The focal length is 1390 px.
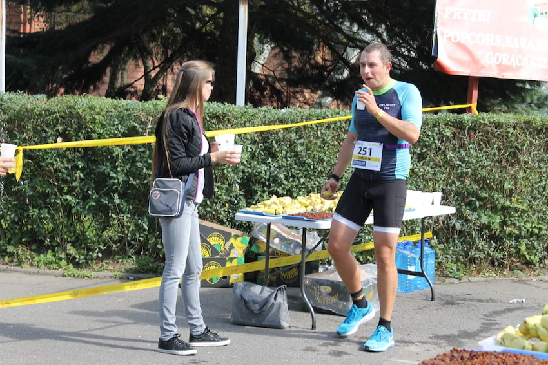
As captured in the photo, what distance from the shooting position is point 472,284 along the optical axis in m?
14.5

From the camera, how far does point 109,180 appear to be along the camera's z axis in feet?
47.0

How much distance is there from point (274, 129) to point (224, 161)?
17.8ft

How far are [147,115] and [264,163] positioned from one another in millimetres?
1379

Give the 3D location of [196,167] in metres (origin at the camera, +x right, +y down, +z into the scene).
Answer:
(-0.49, -0.10, 8.82)

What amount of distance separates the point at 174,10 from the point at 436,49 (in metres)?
9.71

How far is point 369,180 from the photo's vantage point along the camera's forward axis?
382 inches

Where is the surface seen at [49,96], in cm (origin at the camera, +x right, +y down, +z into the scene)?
(-343, -132, 2127)

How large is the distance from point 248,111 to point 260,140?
35 cm

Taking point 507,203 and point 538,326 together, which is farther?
point 507,203

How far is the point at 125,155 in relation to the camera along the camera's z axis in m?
14.4

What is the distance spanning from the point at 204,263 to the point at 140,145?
1522mm

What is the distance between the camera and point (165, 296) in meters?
9.03

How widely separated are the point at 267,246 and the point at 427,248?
3.08m

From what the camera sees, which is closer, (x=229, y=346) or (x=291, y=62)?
(x=229, y=346)

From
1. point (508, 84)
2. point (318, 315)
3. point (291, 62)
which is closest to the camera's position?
point (318, 315)

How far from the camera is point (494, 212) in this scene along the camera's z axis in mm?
15406

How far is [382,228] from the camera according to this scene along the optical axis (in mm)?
9531

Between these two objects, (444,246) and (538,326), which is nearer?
(538,326)

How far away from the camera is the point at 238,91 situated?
1741 centimetres

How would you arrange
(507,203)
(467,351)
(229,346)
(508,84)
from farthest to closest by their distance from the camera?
(508,84)
(507,203)
(229,346)
(467,351)

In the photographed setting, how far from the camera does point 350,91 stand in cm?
2522

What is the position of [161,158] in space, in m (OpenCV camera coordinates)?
(-0.73, -0.16, 9.01)
